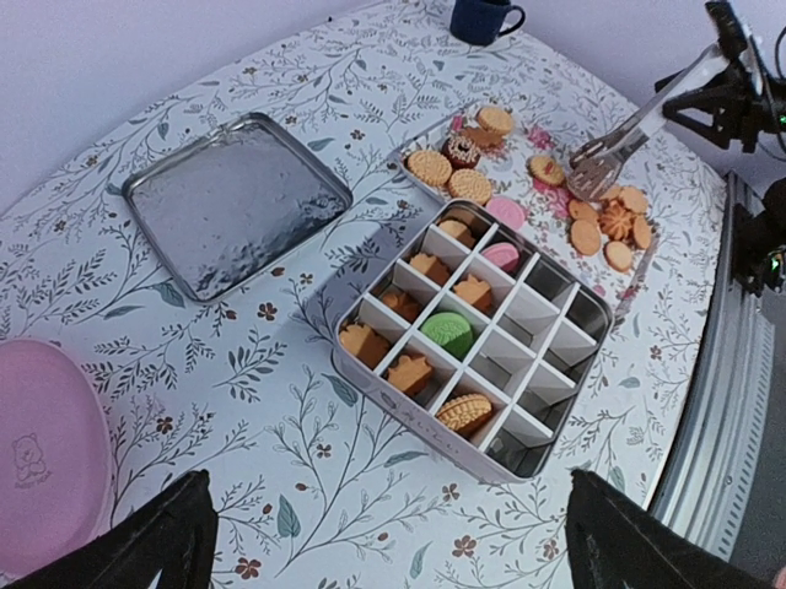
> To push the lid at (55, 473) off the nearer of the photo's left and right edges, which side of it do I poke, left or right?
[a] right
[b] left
a
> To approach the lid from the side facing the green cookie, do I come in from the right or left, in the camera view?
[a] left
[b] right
b
